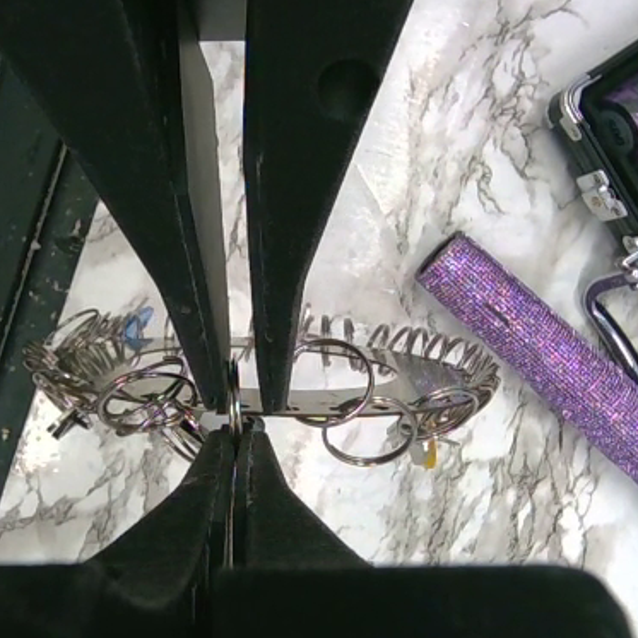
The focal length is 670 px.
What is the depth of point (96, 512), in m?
0.40
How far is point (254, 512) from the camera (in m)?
0.10
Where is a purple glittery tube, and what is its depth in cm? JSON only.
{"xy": [589, 390], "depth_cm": 35.8}
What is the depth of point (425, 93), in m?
0.38
